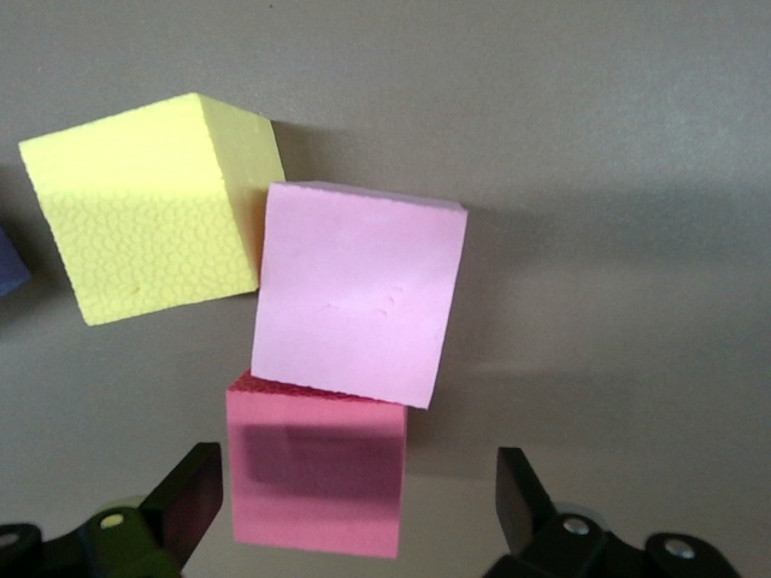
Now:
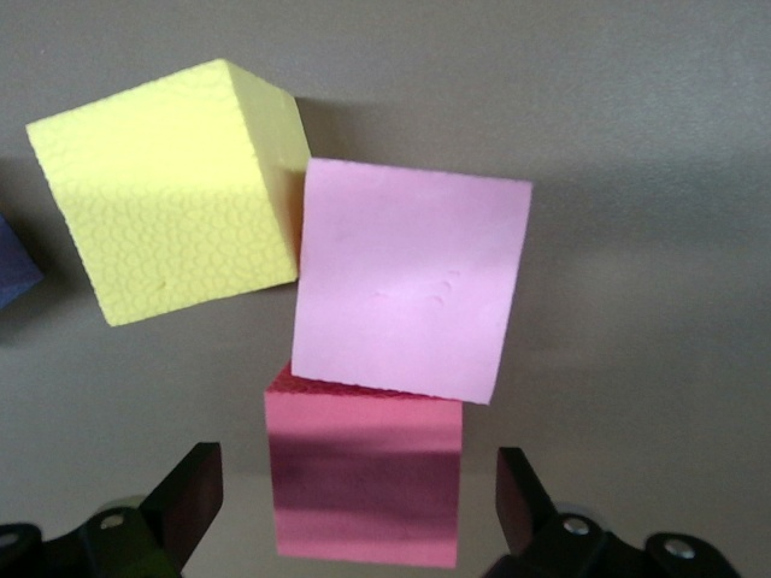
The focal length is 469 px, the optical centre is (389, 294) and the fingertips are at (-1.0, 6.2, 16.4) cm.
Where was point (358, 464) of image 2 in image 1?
[310, 460]
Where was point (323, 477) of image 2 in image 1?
[278, 471]
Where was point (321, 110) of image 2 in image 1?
[295, 133]
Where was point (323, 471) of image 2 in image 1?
[278, 465]
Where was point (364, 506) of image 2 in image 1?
[314, 499]
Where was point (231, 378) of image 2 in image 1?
[204, 377]
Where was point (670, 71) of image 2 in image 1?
[611, 112]
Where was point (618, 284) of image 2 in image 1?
[564, 303]
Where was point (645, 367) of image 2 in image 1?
[587, 380]
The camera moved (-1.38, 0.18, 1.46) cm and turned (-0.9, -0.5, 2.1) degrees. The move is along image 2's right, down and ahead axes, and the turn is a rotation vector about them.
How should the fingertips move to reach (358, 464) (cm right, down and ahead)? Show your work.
In image 1: (310, 460)
Lens distortion: small
Without the rotation = (310, 460) rotated by (0.9, 0.5, -2.1) degrees = (321, 454)
Parallax in x = 321 − 358 = -37 px
Pixels from centre = 321 − 389 = -68 px
Depth = (focal length × move right − pixels from centre × move ahead) ÷ parallax = (469 × (-1.38) − (-68) × 1.46) ÷ (-37) = (-647.22 − (-99.28)) ÷ (-37) = -547.94 ÷ (-37) = 14.8 cm
Right of the camera = (x − centre x) × depth ÷ focal length = (358 − 389) × 14.8 ÷ 469 = -1.0 cm
Down from the camera = (y − centre y) × depth ÷ focal length = (464 − 294) × 14.8 ÷ 469 = 5.4 cm
Offset = (right, down, depth) − fingertips = (-1.0, 5.4, 14.8) − (-1.0, 6.2, 16.4) = (0.0, -0.8, -1.6) cm
If I closed now, would that point be between the fingertips? yes
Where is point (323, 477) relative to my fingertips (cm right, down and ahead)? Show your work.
In image 1: (278, 471)
Lens distortion: small
Without the rotation = (278, 471) rotated by (0.9, 0.5, -2.1) degrees = (289, 466)
Parallax in x = 289 − 323 = -34 px
Pixels from centre = 289 − 389 = -100 px
Depth = (focal length × move right − pixels from centre × move ahead) ÷ parallax = (469 × (-1.38) − (-100) × 1.46) ÷ (-34) = (-647.22 − (-146)) ÷ (-34) = -501.22 ÷ (-34) = 14.7 cm
Right of the camera = (x − centre x) × depth ÷ focal length = (323 − 389) × 14.7 ÷ 469 = -2.1 cm
Down from the camera = (y − centre y) × depth ÷ focal length = (477 − 294) × 14.7 ÷ 469 = 5.7 cm
Offset = (right, down, depth) − fingertips = (-2.1, 5.7, 14.7) − (-1.0, 6.2, 16.4) = (-1.1, -0.5, -1.7) cm
If I closed now, would that point be between the fingertips? yes
